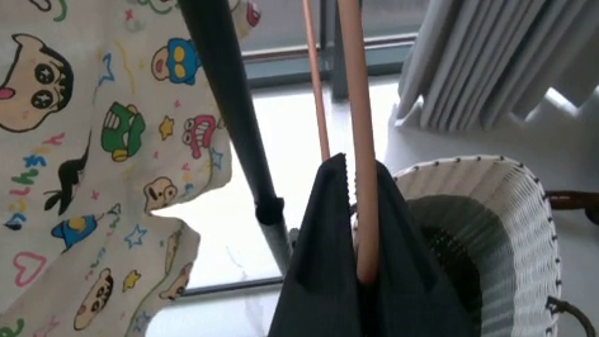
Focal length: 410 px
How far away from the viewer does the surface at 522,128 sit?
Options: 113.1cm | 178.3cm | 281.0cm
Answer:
113.1cm
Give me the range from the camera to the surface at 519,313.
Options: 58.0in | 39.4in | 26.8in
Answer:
26.8in
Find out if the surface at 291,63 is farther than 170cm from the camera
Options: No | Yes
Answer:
No
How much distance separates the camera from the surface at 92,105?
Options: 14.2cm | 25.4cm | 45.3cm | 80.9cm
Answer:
25.4cm
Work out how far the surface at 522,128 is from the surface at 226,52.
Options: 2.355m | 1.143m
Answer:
1.143m
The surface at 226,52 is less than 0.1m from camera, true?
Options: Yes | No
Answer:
No
